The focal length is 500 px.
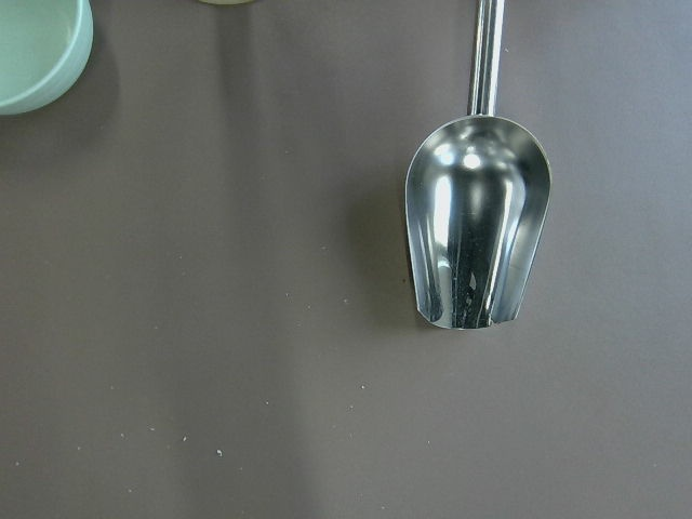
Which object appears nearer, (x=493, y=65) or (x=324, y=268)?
(x=493, y=65)

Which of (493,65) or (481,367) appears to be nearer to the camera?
(493,65)

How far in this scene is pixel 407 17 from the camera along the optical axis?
383 millimetres

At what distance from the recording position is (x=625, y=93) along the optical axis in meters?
0.38

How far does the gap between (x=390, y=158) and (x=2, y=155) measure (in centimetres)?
29.3

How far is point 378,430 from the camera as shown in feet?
1.20

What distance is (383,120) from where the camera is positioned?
0.38 m

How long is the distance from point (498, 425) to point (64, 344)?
32.4 cm

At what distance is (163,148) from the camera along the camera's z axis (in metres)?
0.38

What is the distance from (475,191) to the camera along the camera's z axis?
1.162 ft

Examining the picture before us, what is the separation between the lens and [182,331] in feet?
1.21

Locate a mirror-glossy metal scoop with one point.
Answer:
(476, 216)

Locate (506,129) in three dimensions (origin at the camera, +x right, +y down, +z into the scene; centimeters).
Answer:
(10.5, -8.5, 33.0)

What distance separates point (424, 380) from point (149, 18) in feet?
1.13

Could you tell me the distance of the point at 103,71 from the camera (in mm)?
381

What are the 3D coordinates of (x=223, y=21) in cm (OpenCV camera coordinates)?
(-9.5, -18.2, 38.3)

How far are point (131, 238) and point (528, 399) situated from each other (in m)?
0.32
